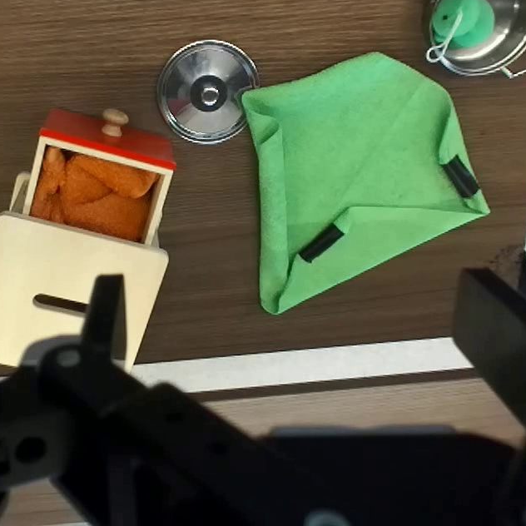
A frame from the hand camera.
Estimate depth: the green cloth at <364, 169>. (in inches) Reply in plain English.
The estimated depth of the green cloth at <364, 169> from the camera is 24 inches.

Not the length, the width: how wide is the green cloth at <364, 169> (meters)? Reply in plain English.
The true width of the green cloth at <364, 169> is 0.21 meters.

